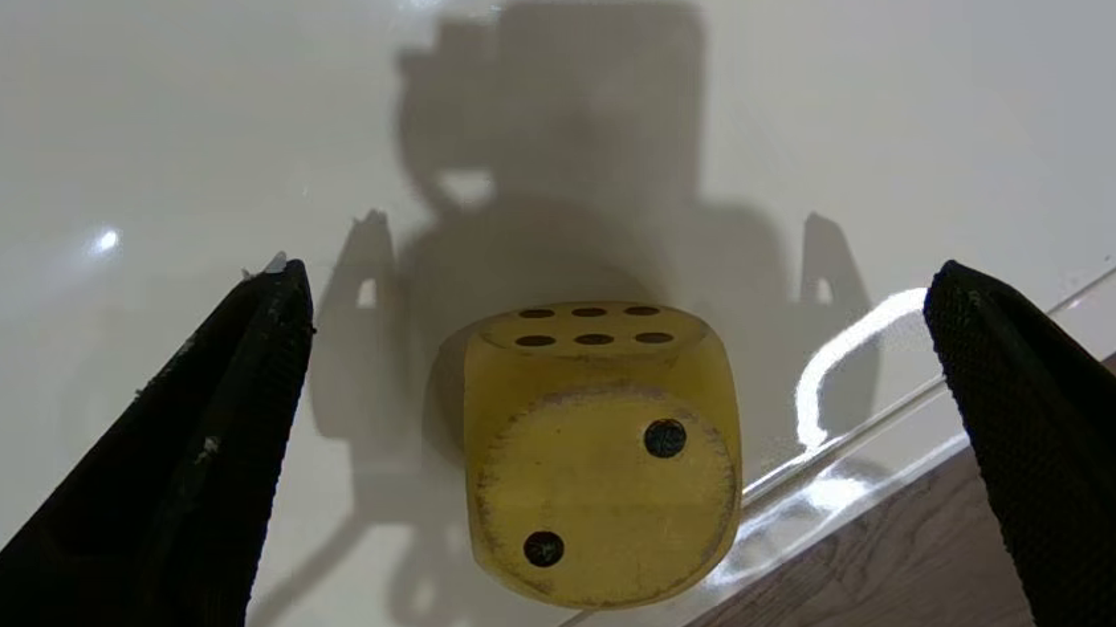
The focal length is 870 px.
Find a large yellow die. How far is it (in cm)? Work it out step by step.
Location: (605, 454)
Endpoints: (466, 462), (740, 447)
Size in pixels = √((740 - 466)² + (462 - 447)²) = 274 px
True size ≈ 4.9 cm
Depth = focal length · true size / size in pixels = 870 · 4.9 / 274 = 15.6 cm
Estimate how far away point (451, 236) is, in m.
0.189
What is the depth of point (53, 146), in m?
0.184
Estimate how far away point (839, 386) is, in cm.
19.6
